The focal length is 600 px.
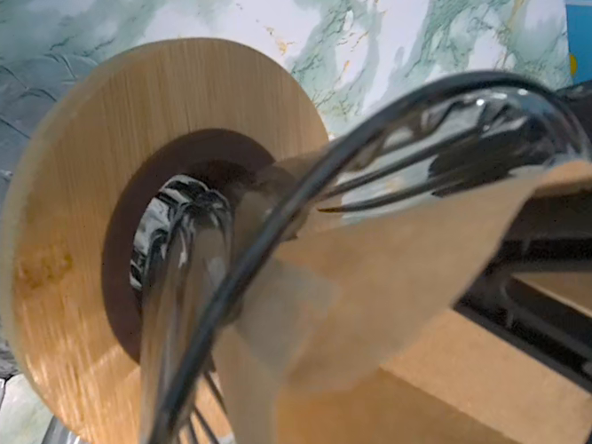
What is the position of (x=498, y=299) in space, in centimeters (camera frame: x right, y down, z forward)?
(3.4, 1.2, 11.1)

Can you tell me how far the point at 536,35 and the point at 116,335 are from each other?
42.9 centimetres

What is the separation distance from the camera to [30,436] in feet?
0.780

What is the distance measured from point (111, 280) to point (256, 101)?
56 millimetres

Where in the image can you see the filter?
[402, 441]

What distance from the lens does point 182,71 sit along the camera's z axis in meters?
0.135

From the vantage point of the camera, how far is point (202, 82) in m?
0.139

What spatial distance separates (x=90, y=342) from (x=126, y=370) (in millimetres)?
13

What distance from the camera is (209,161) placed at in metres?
0.145

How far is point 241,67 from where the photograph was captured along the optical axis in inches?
5.78

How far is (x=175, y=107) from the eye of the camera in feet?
0.443

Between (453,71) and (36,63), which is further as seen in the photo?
(453,71)

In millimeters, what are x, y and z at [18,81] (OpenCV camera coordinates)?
(-100, -48, 201)

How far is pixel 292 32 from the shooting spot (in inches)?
11.82

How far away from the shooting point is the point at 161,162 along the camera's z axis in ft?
0.441

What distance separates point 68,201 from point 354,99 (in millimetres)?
243
